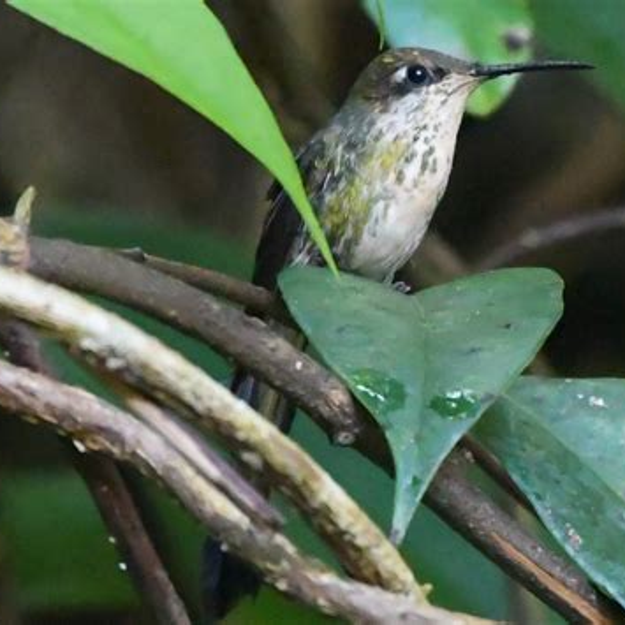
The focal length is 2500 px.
Guess how far the hummingbird at 367,201 is from the lens. Use m. Round it.
Answer: Looking through the camera, the hummingbird at 367,201 is about 0.47 m away.
Guess how far pixel 615,58 is from the lens. Use m. Round it.
Answer: Looking through the camera, pixel 615,58 is about 0.46 m away.
Guess how far pixel 555,495 is from the lens. Use m. Round it.
Answer: Looking through the camera, pixel 555,495 is about 0.34 m away.
